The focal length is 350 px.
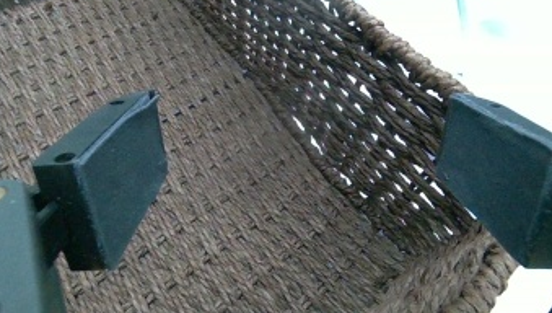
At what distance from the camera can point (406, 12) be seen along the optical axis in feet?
1.192

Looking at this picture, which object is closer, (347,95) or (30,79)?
(347,95)

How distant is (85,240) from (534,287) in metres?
0.268

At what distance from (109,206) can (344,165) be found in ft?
0.577

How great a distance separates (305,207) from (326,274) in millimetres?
44

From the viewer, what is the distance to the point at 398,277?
20.6 centimetres

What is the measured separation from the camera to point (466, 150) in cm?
9.0

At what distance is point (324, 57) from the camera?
0.653 feet

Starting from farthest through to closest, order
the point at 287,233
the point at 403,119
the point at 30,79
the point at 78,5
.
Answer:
the point at 78,5
the point at 30,79
the point at 287,233
the point at 403,119

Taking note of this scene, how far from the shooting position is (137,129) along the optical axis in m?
0.087

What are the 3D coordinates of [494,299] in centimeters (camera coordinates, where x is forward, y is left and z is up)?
(10.2, -6.3, -4.1)

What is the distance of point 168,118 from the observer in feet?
0.851

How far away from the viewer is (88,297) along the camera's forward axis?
19.3 cm

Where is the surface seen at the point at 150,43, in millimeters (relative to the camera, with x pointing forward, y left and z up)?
(294, 105, 95)

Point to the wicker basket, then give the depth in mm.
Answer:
[262,219], 228 mm

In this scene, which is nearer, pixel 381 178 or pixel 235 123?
pixel 381 178

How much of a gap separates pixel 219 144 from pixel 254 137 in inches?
1.04

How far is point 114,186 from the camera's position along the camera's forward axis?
78 millimetres
